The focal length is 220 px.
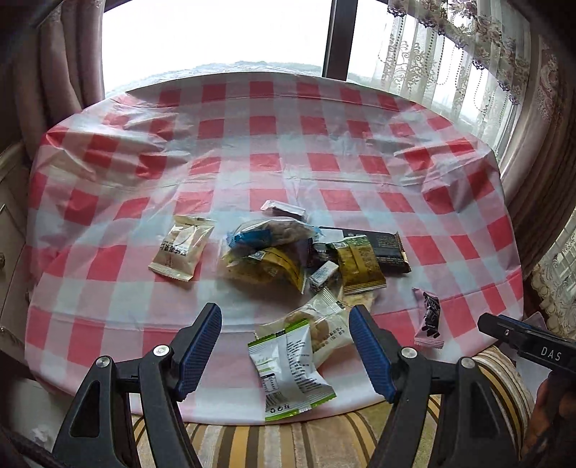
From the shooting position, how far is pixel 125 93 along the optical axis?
13.64 inches

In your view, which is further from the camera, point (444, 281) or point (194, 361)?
point (444, 281)

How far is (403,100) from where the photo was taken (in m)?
0.46

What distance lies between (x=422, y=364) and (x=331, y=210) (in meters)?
0.28

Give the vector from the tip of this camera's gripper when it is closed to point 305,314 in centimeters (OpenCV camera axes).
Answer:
(2.0, 2.3, 6.0)

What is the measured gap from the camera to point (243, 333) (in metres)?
0.19

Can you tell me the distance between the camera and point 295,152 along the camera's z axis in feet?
1.33

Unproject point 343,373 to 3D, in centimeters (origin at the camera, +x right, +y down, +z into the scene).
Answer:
(5.3, 11.1, 17.1)

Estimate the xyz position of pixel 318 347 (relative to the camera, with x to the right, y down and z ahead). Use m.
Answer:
(0.028, 0.082, 0.172)

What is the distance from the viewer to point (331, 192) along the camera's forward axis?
346mm

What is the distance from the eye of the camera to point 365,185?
37.2cm

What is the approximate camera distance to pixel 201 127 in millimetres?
405

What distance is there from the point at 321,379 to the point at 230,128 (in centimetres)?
46.4

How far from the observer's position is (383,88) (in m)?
0.55

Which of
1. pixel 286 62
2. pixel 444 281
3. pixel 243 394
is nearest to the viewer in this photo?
pixel 243 394

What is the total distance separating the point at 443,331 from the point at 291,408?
0.636 feet

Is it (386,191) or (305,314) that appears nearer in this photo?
(305,314)

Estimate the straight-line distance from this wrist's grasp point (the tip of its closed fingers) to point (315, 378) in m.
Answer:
0.07

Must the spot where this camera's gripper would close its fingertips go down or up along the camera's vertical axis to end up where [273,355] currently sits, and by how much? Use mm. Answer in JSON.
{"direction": "down", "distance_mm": 51}

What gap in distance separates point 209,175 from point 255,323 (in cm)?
27.2

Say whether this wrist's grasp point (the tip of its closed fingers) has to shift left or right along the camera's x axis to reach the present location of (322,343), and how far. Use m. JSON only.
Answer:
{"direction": "right", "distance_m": 0.032}

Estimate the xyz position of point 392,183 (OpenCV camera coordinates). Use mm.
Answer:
(213, -129, 388)

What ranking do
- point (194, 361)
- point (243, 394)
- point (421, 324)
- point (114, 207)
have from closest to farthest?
point (194, 361) < point (243, 394) < point (421, 324) < point (114, 207)

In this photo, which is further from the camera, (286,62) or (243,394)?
(286,62)

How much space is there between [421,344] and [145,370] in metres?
0.23

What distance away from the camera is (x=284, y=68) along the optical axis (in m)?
0.55

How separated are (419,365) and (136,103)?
2.077ft
